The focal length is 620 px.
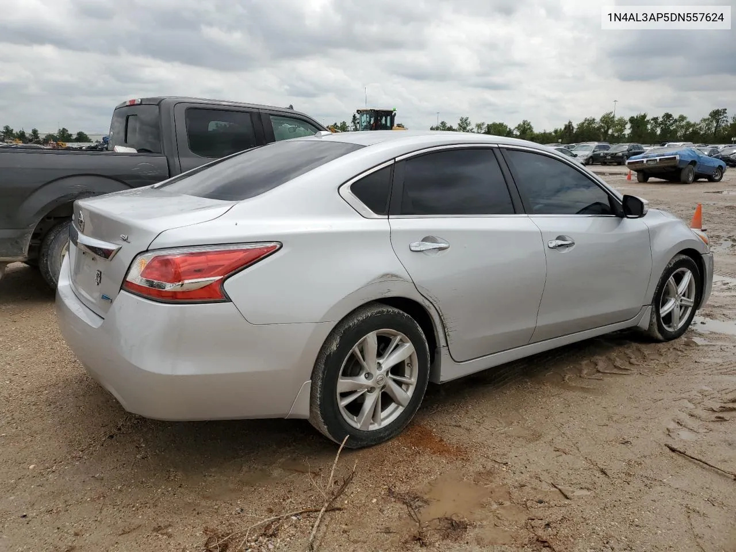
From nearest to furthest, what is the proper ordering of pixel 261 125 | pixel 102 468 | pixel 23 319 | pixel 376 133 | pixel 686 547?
pixel 686 547 → pixel 102 468 → pixel 376 133 → pixel 23 319 → pixel 261 125

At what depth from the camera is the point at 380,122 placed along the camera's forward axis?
29.8 meters

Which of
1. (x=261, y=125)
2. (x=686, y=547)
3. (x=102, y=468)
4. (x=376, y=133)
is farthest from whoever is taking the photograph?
(x=261, y=125)

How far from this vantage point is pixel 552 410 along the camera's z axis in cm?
363

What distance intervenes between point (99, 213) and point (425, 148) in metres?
1.72

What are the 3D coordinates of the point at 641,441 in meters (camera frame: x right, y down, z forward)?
(1.44, 0.87, 3.25)

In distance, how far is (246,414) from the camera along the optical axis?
271 cm

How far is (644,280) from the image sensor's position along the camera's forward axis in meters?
4.41

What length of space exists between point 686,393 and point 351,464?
230cm

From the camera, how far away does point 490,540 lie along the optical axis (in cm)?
243

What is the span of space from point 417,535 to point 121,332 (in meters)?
1.46

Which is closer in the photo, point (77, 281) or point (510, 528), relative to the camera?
point (510, 528)

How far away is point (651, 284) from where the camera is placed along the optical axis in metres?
4.49

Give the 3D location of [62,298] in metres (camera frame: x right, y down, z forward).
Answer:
(-1.58, 0.11, 3.19)

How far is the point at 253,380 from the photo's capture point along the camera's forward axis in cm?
262

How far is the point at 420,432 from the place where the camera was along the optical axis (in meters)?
3.35

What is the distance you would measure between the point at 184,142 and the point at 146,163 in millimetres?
484

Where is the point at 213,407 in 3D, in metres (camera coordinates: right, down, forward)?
(-0.65, 0.56, 2.62)

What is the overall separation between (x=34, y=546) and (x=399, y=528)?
141 cm

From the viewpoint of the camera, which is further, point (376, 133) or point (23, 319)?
point (23, 319)

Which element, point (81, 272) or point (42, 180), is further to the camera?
point (42, 180)

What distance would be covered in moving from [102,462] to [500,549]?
1.90 metres

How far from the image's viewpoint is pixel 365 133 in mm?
3729
